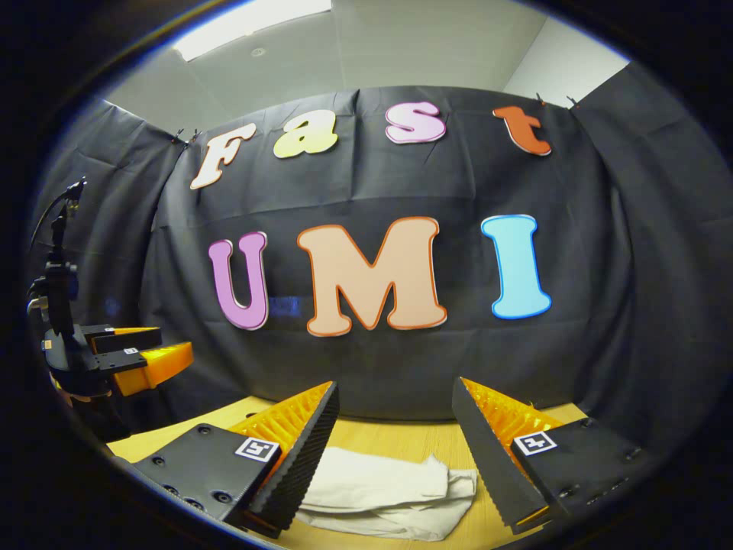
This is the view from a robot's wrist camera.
How far back from the lens is the yellow wooden worktop at <391, 439>?
A) 36.4 inches B) 20.3 inches
-> B) 20.3 inches
Less than 20 inches between the lens and the spot at <346, 393>?
A) No B) Yes
-> A) No
Which is closer to the camera if you compare the spot at <520, 211> and the spot at <223, 201>?
A) the spot at <520, 211> B) the spot at <223, 201>
-> A) the spot at <520, 211>
is the spot at <346, 386> nearer to camera compared to the spot at <557, 324>
A) No B) Yes
-> A) No
How far from the camera would you say the spot at <379, 205> is?
A) 13.9 inches B) 24.9 inches
-> B) 24.9 inches
need distance the yellow wooden worktop at <391, 439> to the spot at <379, 205>
A) 28.6 inches B) 14.5 inches C) 7.4 inches
-> A) 28.6 inches
